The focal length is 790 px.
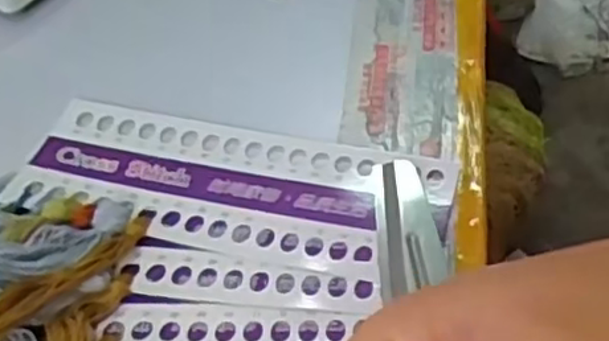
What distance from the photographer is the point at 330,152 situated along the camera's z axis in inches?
18.11

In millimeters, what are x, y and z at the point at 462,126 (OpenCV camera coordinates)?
(93, -26, 458)

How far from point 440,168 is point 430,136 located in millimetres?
23

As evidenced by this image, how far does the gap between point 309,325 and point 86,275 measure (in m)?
0.11

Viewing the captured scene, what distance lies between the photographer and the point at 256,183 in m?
0.46

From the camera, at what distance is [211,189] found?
0.45 meters

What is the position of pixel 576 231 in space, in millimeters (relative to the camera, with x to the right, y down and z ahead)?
(386, 89, 1089)

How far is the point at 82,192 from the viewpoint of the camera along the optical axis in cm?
45.9

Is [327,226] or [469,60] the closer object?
[327,226]

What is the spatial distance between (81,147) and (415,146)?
19.5 centimetres

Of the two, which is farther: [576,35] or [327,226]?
[576,35]

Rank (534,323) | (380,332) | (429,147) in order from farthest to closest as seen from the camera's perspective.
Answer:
(429,147)
(380,332)
(534,323)

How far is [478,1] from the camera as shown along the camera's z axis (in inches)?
20.99

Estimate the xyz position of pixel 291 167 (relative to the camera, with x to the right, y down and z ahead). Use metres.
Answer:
(-0.007, -0.002, 0.457)

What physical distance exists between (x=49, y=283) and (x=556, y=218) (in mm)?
836

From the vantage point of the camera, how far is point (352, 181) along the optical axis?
44.3 centimetres

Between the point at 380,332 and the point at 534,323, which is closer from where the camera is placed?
the point at 534,323

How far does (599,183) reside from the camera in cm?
115.2

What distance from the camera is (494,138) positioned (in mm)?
833

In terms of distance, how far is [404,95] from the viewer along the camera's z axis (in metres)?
0.48

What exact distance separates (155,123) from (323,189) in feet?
0.38

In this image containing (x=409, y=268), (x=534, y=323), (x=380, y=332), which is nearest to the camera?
(x=534, y=323)
